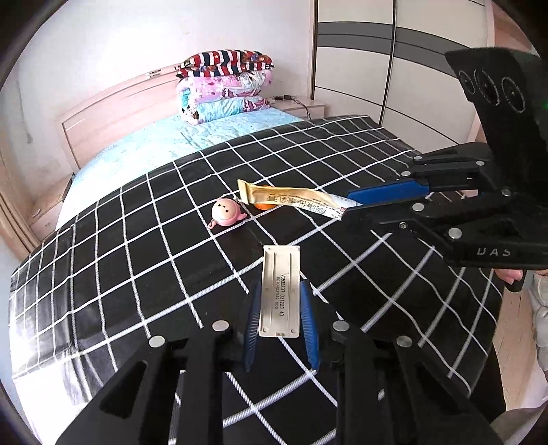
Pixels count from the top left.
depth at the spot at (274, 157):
30.4 cm
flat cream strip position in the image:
(279, 291)
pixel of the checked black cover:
(119, 256)
